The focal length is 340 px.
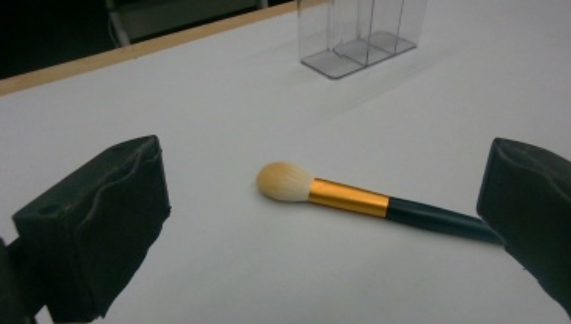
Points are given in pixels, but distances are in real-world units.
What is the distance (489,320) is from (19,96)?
41.7 cm

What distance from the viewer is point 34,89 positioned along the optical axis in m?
0.344

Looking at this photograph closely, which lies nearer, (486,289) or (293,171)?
(486,289)

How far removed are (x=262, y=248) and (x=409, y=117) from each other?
0.168 m

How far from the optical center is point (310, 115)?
0.924 ft

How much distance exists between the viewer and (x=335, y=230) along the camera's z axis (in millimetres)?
191

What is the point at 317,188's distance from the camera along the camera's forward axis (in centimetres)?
20.1

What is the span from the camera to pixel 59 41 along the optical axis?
172.2 cm

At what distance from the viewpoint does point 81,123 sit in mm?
291

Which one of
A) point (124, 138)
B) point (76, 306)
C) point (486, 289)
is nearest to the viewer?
point (76, 306)

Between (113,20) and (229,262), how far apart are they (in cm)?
165.0

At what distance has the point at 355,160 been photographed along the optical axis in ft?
0.772

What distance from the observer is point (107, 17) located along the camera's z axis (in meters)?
1.540

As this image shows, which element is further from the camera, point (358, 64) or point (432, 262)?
point (358, 64)

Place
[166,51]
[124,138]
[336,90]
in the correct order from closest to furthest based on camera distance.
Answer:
[124,138], [336,90], [166,51]

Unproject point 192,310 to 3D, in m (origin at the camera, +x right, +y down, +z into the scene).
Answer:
(-0.044, 0.070, 0.160)

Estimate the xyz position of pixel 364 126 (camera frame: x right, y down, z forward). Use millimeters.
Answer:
(63, -28, 266)

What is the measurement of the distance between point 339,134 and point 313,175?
2.02 inches

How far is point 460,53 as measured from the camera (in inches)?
14.12

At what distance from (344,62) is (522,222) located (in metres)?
0.269

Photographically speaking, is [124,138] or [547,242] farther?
[124,138]

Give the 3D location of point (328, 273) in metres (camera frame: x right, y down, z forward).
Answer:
(0.022, 0.057, 0.170)

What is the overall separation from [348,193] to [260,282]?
0.071m
